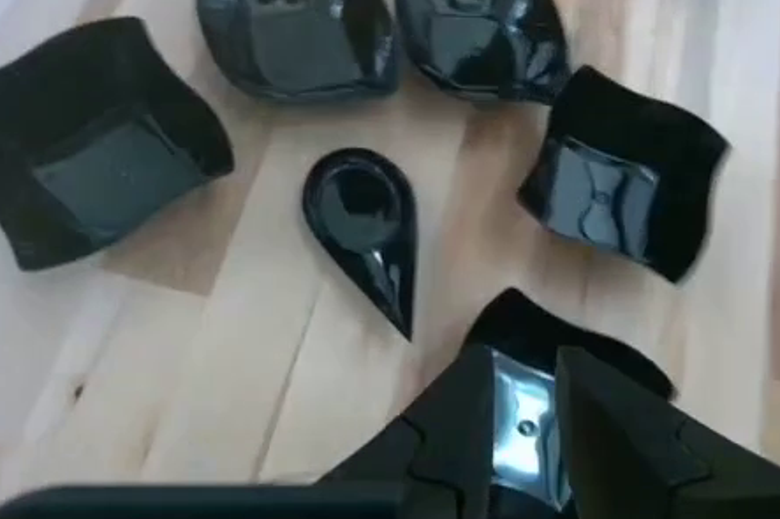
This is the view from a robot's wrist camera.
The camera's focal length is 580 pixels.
After mirroring the image left-to-right, is the dark square plate at pixel [527, 412] on the right or left side?

Left

To keep the wavy square dish at pixel [78, 138] in the shot while discarding one half, right or left, which half goes?

Right

Which vertical rule-of-thirds line is the wavy square dish at pixel [78, 138] nearer to: left or right?

Left

